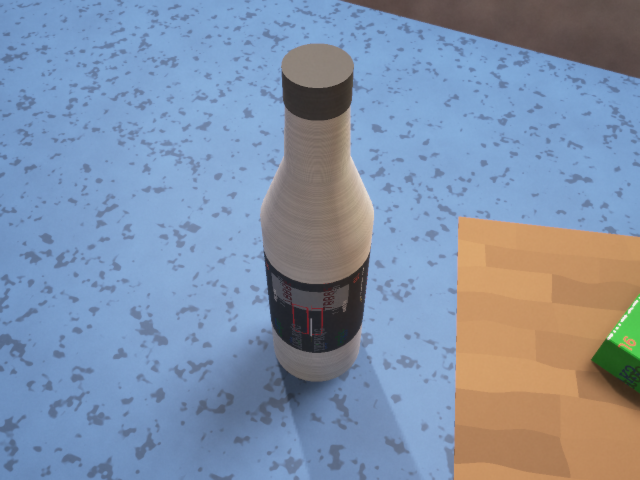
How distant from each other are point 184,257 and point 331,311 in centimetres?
17.3

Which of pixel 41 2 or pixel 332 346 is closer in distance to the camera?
pixel 332 346

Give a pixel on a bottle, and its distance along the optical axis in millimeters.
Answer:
[317, 220], 307 millimeters

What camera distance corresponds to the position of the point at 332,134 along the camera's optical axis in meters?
0.276

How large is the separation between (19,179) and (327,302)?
330mm

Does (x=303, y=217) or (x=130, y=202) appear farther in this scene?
(x=130, y=202)

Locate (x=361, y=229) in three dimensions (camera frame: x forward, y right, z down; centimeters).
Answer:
(32.2, 2.1, -0.5)

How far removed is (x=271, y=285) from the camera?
1.192ft

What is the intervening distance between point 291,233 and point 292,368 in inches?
5.47

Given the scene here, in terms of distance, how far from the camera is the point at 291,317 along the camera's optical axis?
37.0cm

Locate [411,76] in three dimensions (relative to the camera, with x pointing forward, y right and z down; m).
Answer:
(0.629, 0.090, -0.161)

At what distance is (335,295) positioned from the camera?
0.348 metres

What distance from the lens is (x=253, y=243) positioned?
499 mm

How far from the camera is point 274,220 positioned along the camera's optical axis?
1.046ft

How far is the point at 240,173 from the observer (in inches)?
21.48

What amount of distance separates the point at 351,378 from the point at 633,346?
0.182 meters

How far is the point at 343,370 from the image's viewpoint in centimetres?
42.7

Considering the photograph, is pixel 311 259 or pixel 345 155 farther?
pixel 311 259
